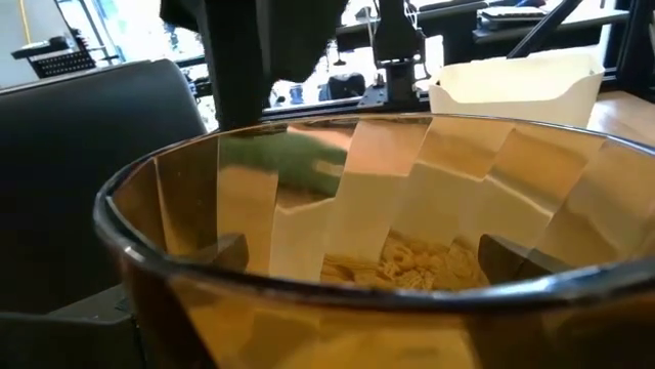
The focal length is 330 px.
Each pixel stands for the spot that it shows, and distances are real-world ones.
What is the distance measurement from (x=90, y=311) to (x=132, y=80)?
29.0cm

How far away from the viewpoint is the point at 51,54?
180.7cm

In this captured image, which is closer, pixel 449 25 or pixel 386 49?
pixel 386 49

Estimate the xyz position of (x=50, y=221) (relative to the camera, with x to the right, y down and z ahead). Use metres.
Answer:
(-0.185, 0.023, 0.217)

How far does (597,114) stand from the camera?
1.550 feet

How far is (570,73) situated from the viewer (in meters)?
0.46

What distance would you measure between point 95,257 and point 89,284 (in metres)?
0.02

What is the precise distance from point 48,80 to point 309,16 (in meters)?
0.26

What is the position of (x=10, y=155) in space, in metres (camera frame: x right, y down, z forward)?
(-0.194, -0.020, 0.199)

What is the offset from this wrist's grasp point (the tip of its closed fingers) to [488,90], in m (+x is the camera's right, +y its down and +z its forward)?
(0.230, -0.167, 0.391)

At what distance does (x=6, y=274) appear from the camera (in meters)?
0.20

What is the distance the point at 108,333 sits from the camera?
5.2cm

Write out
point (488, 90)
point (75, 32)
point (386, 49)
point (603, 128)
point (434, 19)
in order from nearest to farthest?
point (603, 128)
point (488, 90)
point (386, 49)
point (434, 19)
point (75, 32)

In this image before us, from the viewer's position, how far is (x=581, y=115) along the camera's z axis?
1.231ft

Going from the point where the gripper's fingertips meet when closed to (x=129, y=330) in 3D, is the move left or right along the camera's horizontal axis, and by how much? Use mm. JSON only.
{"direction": "left", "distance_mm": 45}

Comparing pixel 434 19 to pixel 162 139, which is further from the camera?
pixel 434 19

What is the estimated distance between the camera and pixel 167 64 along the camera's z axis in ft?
1.11

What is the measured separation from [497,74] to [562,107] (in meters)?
0.14

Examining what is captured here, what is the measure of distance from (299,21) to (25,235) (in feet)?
0.77

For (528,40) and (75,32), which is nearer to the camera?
(528,40)

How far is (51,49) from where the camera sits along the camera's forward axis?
1.80 meters

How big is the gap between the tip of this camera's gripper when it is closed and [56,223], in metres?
0.22

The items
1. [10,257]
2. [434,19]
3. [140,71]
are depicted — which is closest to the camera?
[10,257]

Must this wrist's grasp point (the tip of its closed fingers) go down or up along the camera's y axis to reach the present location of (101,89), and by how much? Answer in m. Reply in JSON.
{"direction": "up", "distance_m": 0.098}

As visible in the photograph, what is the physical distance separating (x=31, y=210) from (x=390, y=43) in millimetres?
525

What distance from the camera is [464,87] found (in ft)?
1.66

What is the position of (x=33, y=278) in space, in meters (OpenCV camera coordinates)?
(-0.194, 0.059, 0.214)
